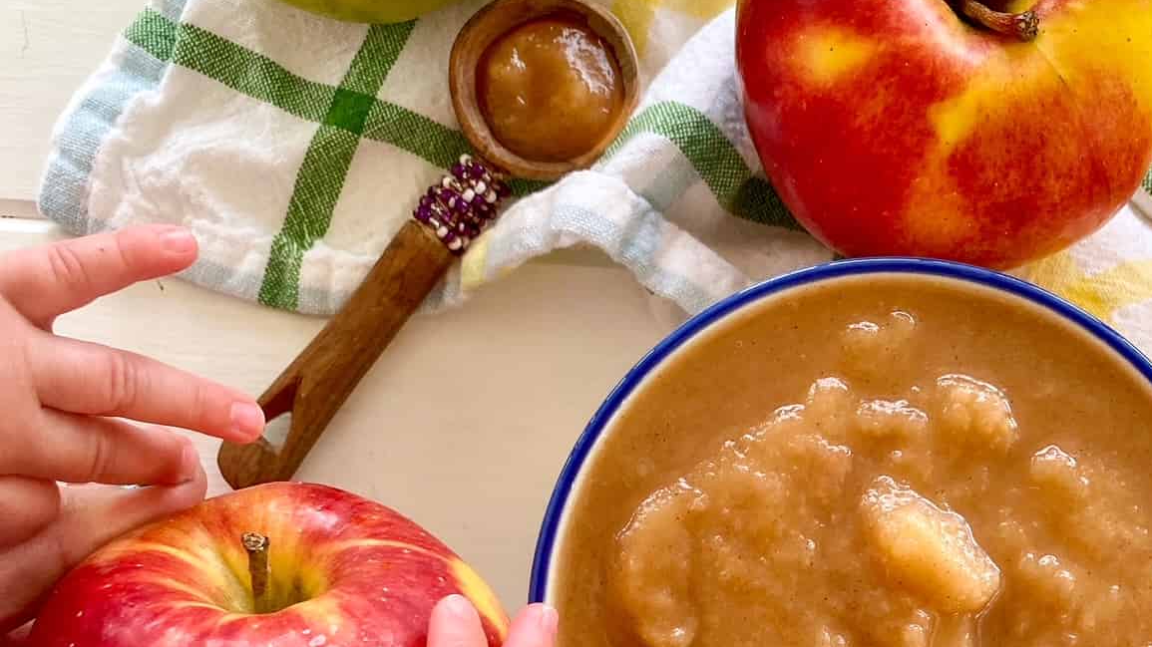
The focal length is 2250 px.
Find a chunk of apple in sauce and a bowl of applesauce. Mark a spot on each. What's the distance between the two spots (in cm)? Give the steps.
Chunk of apple in sauce: at (929, 549), depth ≈ 38.8 cm
Bowl of applesauce: at (902, 629), depth ≈ 38.9 cm
Offset in the image plane ≈ 1.5 cm
Depth offset = 38.9 - 38.8 = 0.1 cm
Total distance = √(offset in the image plane² + depth offset²) = √(1.5² + 0.1²) = 1.5 cm
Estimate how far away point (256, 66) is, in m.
0.452
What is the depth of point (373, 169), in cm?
45.3
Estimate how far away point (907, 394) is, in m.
0.402
